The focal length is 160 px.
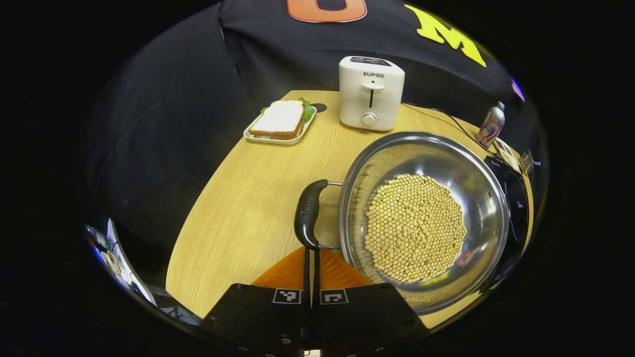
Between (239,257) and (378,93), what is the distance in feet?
1.173

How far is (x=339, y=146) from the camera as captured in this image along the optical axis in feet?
0.928

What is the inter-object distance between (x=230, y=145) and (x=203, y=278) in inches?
23.17

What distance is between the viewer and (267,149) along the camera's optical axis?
0.957 feet

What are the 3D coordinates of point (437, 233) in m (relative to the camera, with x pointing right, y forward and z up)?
(0.169, 0.162, -0.082)

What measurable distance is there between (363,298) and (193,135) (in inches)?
25.24

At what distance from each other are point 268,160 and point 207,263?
0.740 ft

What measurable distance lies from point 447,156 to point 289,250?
275mm

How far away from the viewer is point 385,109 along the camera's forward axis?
0.242 meters

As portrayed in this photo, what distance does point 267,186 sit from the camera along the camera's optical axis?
0.242 metres

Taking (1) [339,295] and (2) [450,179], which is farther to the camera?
(2) [450,179]

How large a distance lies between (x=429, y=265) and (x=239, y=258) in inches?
10.04

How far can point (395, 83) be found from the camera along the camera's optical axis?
191 millimetres

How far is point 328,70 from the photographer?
0.424 meters

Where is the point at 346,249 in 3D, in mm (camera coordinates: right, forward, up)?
(26, 124, -66)

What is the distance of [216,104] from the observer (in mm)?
434

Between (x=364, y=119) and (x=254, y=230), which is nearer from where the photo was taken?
(x=254, y=230)

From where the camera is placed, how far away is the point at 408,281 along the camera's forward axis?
13.3 centimetres

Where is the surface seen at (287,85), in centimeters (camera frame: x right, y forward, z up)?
(-10.7, 50.2, 42.3)

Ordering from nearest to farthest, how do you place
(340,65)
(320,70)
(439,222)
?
(439,222) < (340,65) < (320,70)

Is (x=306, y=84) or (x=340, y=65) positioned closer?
(x=340, y=65)

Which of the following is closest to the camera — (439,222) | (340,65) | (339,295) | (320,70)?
(339,295)

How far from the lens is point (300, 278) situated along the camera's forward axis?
0.283 ft
